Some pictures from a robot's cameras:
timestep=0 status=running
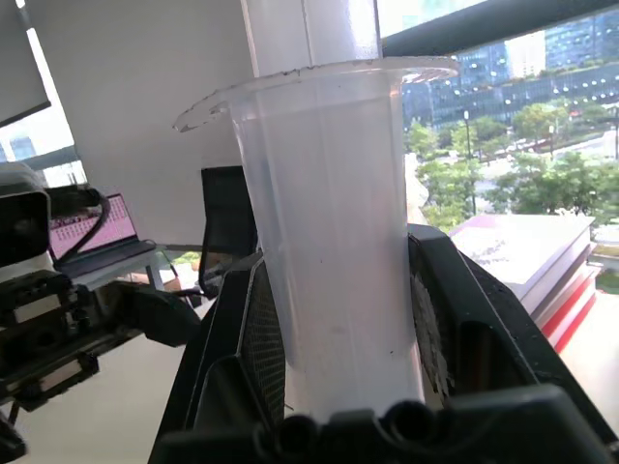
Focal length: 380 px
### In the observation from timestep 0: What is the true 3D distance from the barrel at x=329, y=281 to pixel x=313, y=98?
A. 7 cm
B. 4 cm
B

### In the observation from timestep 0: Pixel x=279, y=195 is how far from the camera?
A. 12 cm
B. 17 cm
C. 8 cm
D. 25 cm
C

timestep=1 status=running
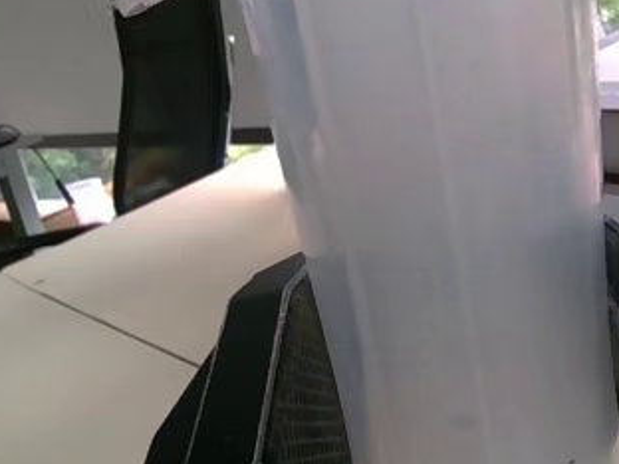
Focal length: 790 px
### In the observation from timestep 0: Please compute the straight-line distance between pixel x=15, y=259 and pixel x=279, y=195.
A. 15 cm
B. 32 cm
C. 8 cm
A

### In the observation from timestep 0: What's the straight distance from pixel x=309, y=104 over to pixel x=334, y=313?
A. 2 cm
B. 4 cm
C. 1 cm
B

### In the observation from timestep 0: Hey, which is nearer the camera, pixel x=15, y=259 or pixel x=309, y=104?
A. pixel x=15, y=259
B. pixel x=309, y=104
B

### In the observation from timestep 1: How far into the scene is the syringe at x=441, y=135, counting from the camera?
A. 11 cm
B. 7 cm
B

